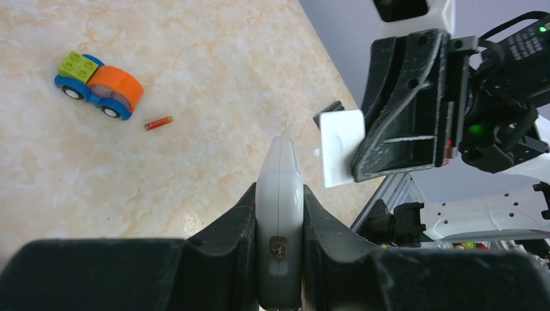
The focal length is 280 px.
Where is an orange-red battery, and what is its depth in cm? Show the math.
Location: (167, 120)
Edge pixels: (145, 128), (173, 118)
Apparent size = sqrt((173 - 145)**2 + (128 - 118)**2) = 30 px
Physical size ~ 4.4 cm
Distance = focal length * physical size / apparent size = 280 * 4.4 / 30 = 41.1 cm
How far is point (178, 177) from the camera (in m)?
0.432
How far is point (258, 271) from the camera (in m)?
0.095
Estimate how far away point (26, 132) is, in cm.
33.1
